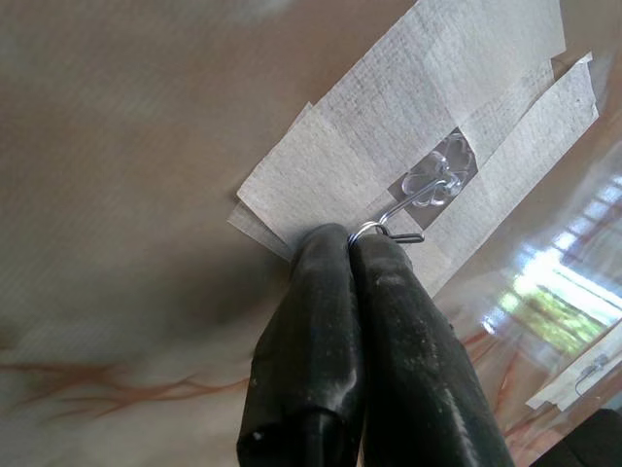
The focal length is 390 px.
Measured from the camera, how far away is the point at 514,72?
0.105 m

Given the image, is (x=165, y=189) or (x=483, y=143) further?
(x=483, y=143)

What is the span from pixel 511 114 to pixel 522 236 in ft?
0.191

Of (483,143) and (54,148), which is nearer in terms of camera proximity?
(54,148)

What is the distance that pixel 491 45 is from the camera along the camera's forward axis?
9.7cm

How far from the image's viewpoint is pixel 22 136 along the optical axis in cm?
6.6

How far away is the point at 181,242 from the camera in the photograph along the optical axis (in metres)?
0.090

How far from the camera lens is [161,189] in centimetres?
8.1

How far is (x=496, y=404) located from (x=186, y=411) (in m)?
0.222

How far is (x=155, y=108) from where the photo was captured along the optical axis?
0.240 ft

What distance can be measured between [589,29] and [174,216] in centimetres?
11.9

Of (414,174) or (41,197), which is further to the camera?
(414,174)

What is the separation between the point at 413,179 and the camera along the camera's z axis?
0.111 metres

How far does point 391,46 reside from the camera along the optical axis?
0.087 meters

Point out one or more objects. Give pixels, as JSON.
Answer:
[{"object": "small metal key ring", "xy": [366, 227]}]

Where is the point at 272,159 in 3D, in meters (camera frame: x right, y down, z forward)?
(-0.009, -0.015, 0.089)

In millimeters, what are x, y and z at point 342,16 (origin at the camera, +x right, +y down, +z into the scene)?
(6, -43, 80)
